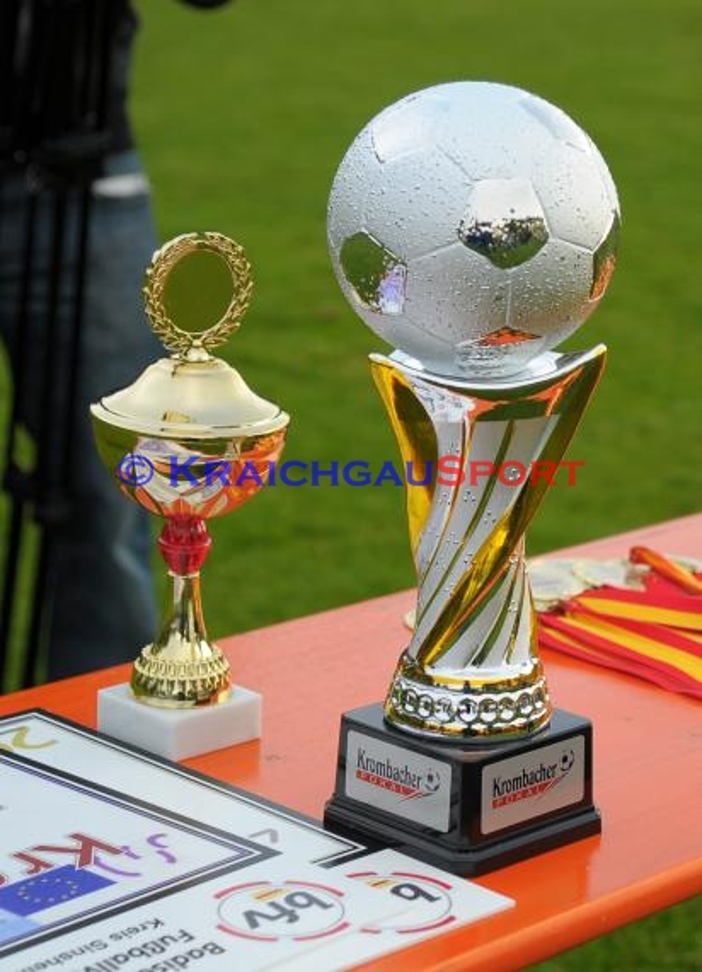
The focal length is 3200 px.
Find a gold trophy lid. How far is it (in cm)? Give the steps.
Pixel: (191, 365)
Edges: (186, 435), (205, 232)
Span in the image = sqrt((205 - 186)^2 + (435 - 232)^2) = 204 px
Actual span ≈ 12.1 cm
Distance from the camera = focal length * actual span / span in the image = 3200 * 12.1 / 204 = 189.8 cm
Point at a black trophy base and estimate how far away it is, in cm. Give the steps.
Pixel: (464, 793)
Edges: (338, 786), (590, 797)
Span in the image = sqrt((590 - 338)^2 + (797 - 786)^2) = 252 px
Actual span ≈ 14.2 cm
Distance from the camera = focal length * actual span / span in the image = 3200 * 14.2 / 252 = 180.3 cm
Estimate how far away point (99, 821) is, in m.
1.816
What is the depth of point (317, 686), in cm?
203.8
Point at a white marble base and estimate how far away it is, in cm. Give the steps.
Pixel: (179, 722)
Edges: (97, 720), (259, 725)
Span in the image = sqrt((259 - 97)^2 + (725 - 720)^2) = 162 px
Actual span ≈ 9.7 cm
Distance from the camera = focal length * actual span / span in the image = 3200 * 9.7 / 162 = 191.6 cm
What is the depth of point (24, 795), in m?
1.846
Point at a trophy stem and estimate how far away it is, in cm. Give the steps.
Pixel: (477, 541)
Edges: (460, 742), (491, 384)
Span in the image = sqrt((491 - 460)^2 + (742 - 384)^2) = 359 px
Actual span ≈ 20.3 cm
Distance from the camera = focal length * actual span / span in the image = 3200 * 20.3 / 359 = 180.9 cm
